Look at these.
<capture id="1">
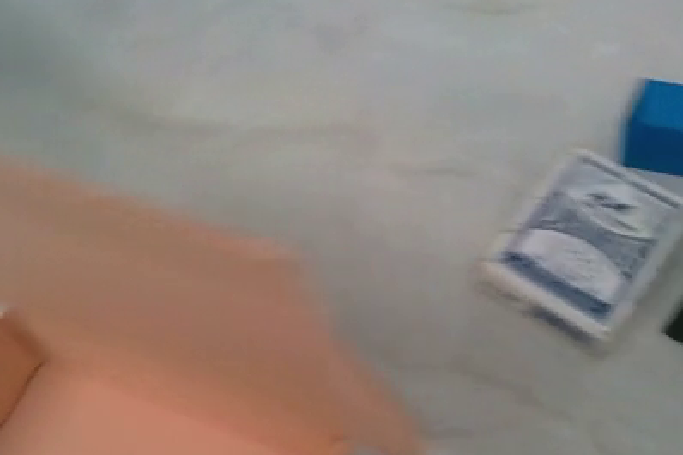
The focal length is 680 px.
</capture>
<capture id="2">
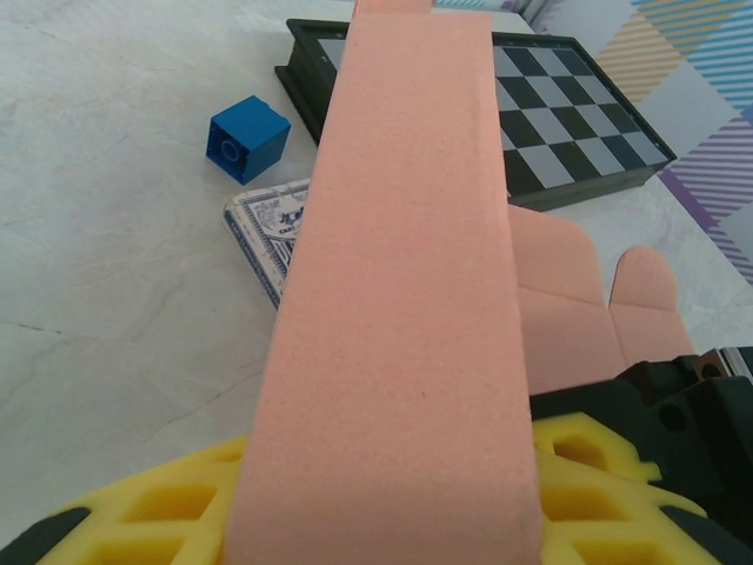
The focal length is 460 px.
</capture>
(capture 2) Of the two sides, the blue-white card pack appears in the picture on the left.
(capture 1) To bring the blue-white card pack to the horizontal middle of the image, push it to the left.
